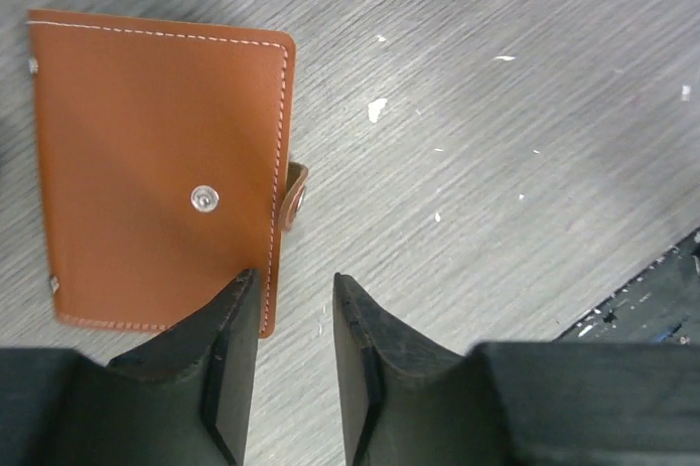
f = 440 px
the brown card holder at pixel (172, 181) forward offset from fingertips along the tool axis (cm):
2.3
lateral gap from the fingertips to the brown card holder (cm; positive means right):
-4.0
